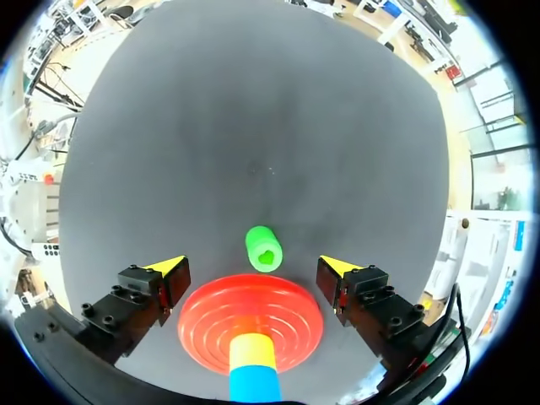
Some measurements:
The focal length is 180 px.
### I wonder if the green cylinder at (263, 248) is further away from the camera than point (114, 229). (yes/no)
no

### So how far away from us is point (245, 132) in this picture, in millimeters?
about 168 millimeters

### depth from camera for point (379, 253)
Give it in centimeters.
about 17.9 centimeters

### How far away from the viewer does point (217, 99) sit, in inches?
about 6.5 inches

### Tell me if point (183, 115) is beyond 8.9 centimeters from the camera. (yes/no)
yes

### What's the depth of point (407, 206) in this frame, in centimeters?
about 18.1 centimeters

